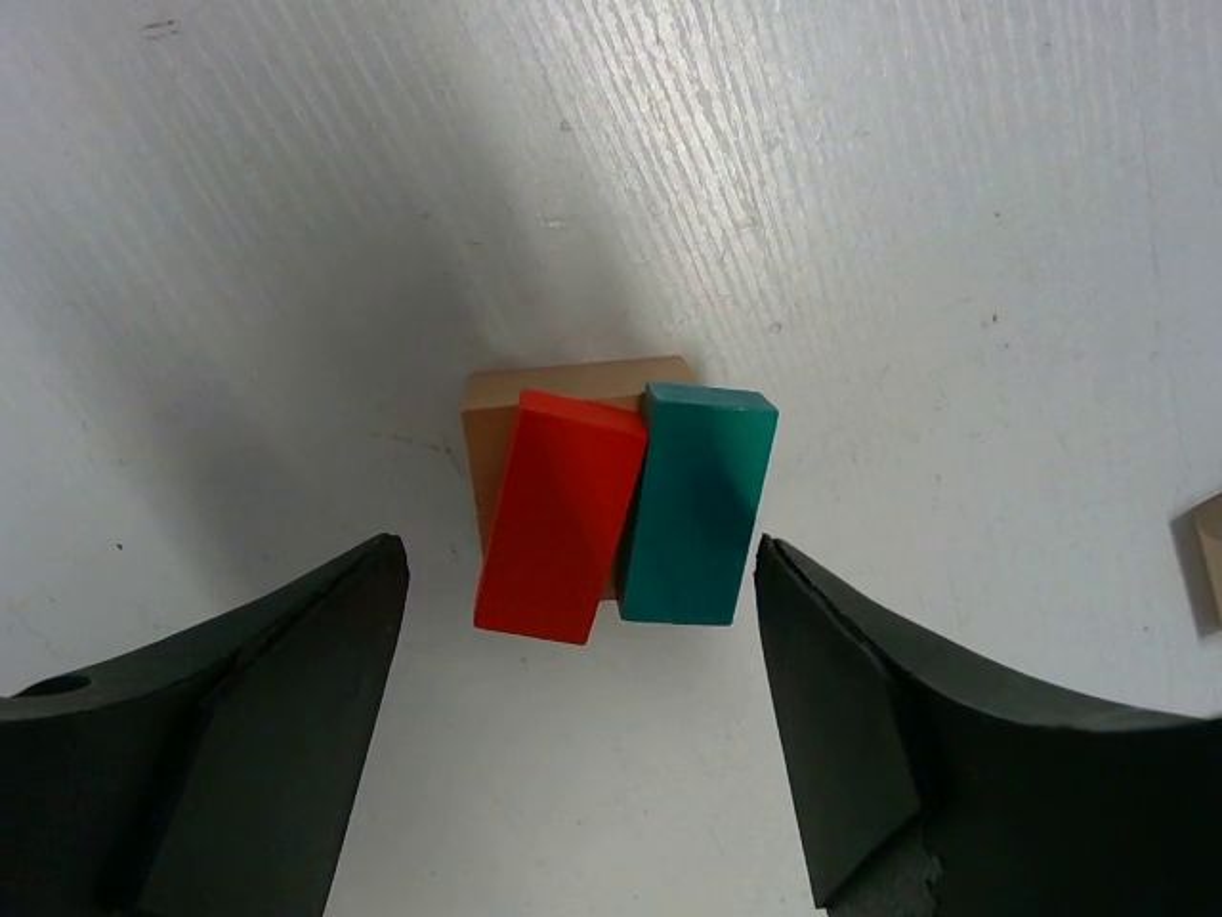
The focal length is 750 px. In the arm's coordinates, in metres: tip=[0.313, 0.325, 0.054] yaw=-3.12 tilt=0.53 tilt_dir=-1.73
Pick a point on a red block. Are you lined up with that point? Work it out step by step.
Red block: at (575, 459)
Spot straight below the gripper: (578, 545)
Offset right in the picture ≈ -0.001 m
Offset up in the picture ≈ 0.019 m
Picture right, in the arm's axes = (cos(yaw), sin(yaw)) = (cos(-3.12), sin(-3.12)) = (-1.000, -0.022)
Picture up, in the arm's axes = (-sin(yaw), cos(yaw)) = (0.022, -1.000)
Move = offset right × picture right + offset up × picture up = -0.001 × (-1.000, -0.022) + 0.019 × (0.022, -1.000) = (0.001, -0.019) m
Target = tip + move = (0.313, 0.325) + (0.001, -0.019) = (0.314, 0.306) m
Length of the move = √(0.001² + (-0.019)²) = 0.019 m
Lined up (within 0.02 m)? 0.019 < 0.02, so yes
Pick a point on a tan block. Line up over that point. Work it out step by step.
Tan block: at (613, 383)
Spot straight below the gripper: (578, 545)
Offset right in the picture ≈ 0.009 m
Offset up in the picture ≈ 0.029 m
Picture right, in the arm's axes = (cos(yaw), sin(yaw)) = (cos(-3.12), sin(-3.12)) = (-1.000, -0.022)
Picture up, in the arm's axes = (-sin(yaw), cos(yaw)) = (0.022, -1.000)
Move = offset right × picture right + offset up × picture up = 0.009 × (-1.000, -0.022) + 0.029 × (0.022, -1.000) = (-0.008, -0.029) m
Target = tip + move = (0.313, 0.325) + (-0.008, -0.029) = (0.305, 0.296) m
Length of the move = √((-0.008)² + (-0.029)²) = 0.030 m
Lined up before moving (within 0.02 m)? 0.030 ≥ 0.02, so no
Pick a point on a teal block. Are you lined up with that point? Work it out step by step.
Teal block: at (711, 434)
Spot straight below the gripper: (578, 545)
Offset right in the picture ≈ 0.026 m
Offset up in the picture ≈ 0.023 m
Picture right, in the arm's axes = (cos(yaw), sin(yaw)) = (cos(-3.12), sin(-3.12)) = (-1.000, -0.022)
Picture up, in the arm's axes = (-sin(yaw), cos(yaw)) = (0.022, -1.000)
Move = offset right × picture right + offset up × picture up = 0.026 × (-1.000, -0.022) + 0.023 × (0.022, -1.000) = (-0.025, -0.024) m
Target = tip + move = (0.313, 0.325) + (-0.025, -0.024) = (0.288, 0.301) m
Length of the move = √((-0.025)² + (-0.024)²) = 0.035 m
Lined up (within 0.02 m)? 0.035 ≥ 0.02, so no
